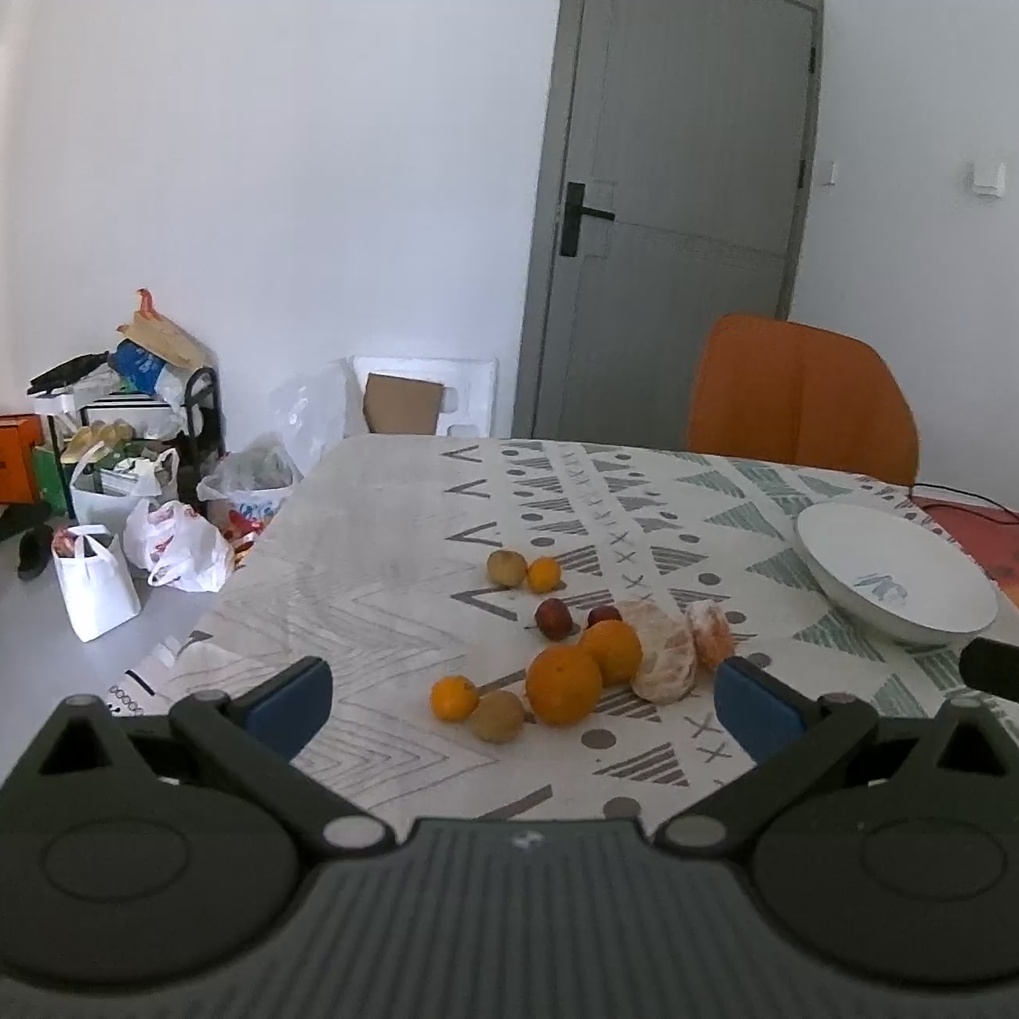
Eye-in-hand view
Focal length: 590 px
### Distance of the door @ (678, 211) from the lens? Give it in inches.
Approximately 63 in.

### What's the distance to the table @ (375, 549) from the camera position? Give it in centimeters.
Approximately 43 cm.

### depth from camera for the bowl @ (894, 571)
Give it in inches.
Approximately 19 in.

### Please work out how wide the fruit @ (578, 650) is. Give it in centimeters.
Approximately 4 cm.

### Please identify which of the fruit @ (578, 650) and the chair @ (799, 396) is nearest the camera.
The fruit.

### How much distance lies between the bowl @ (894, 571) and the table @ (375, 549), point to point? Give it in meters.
Approximately 0.47 m.

